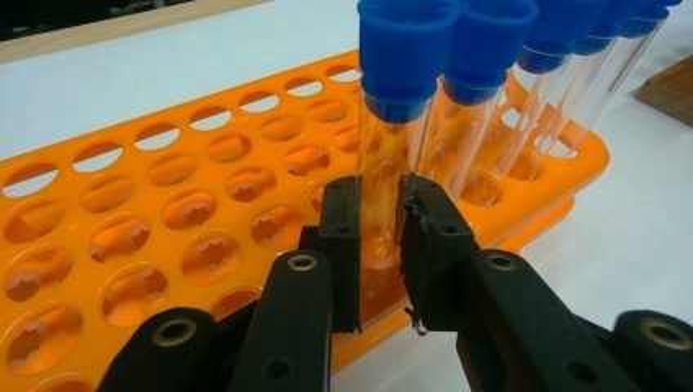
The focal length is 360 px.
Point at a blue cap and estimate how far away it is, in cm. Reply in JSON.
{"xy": [406, 33], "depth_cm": 4.8}
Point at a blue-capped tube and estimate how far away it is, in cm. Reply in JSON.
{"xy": [391, 105], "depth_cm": 5.9}
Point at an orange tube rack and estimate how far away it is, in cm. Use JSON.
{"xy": [157, 208], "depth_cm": 12.3}
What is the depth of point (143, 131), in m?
0.147
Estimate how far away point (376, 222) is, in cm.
8.3
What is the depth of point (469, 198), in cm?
12.5
